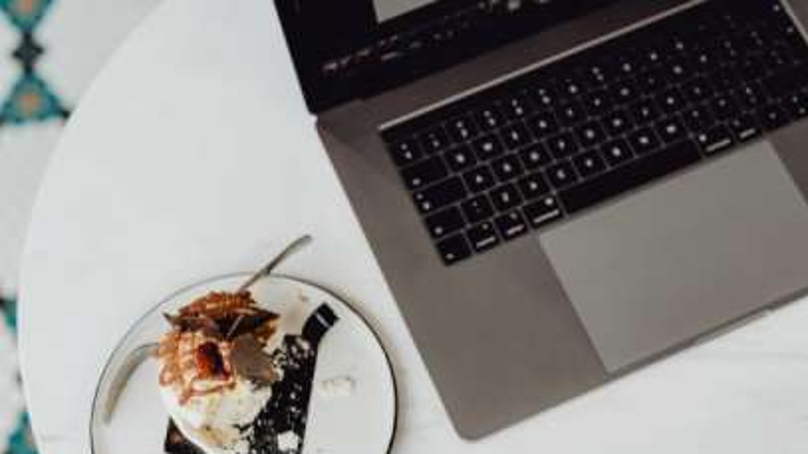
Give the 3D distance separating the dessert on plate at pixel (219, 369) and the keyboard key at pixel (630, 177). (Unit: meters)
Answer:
About 0.30 m, straight-line.
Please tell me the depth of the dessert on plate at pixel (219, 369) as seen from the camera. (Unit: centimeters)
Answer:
That's 82 cm.
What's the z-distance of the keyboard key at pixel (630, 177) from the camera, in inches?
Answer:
Roughly 36 in from the viewpoint.
